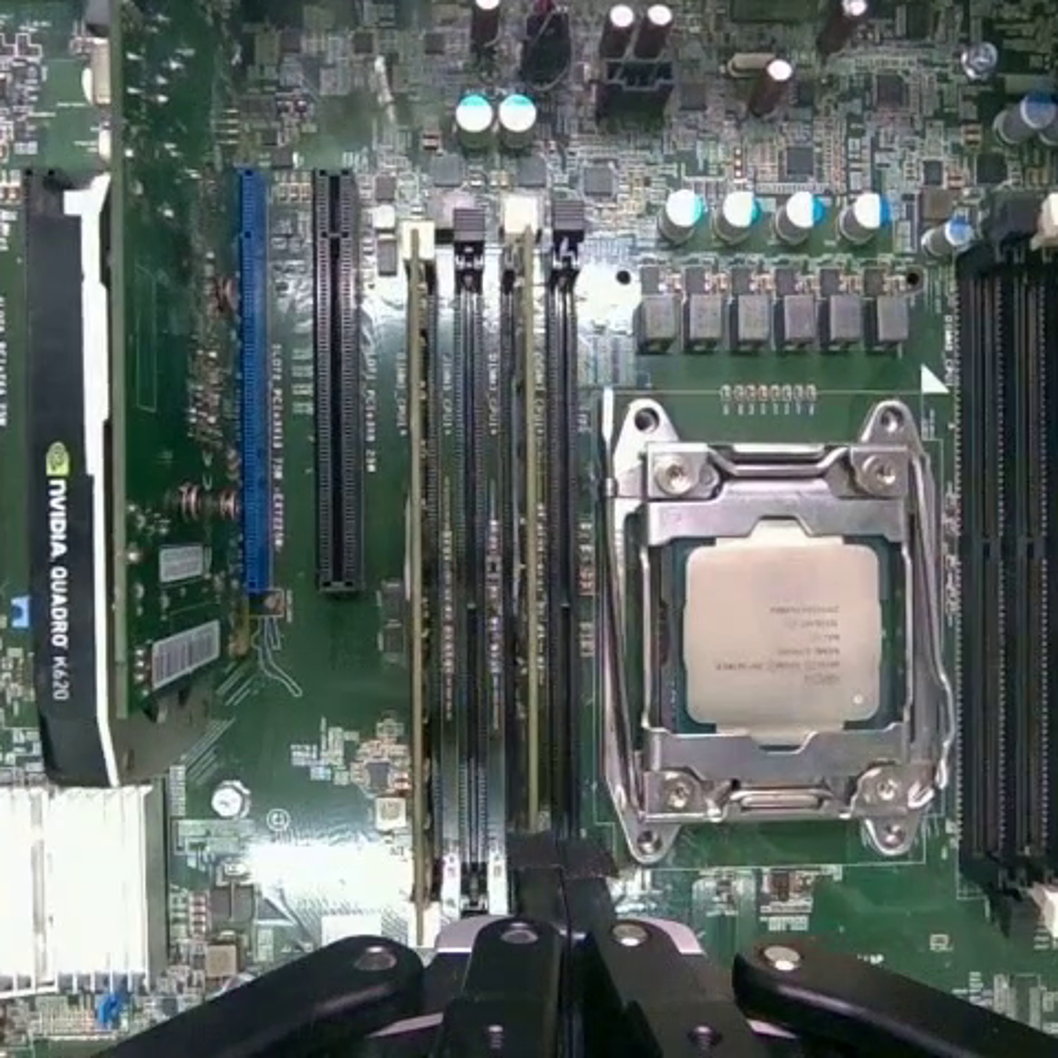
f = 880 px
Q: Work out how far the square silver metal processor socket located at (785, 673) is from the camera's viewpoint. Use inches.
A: 7 in.
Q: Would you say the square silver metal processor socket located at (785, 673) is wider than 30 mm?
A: Yes.
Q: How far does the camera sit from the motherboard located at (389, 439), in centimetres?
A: 19 cm.
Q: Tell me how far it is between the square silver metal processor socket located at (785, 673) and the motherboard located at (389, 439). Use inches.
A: 4 in.
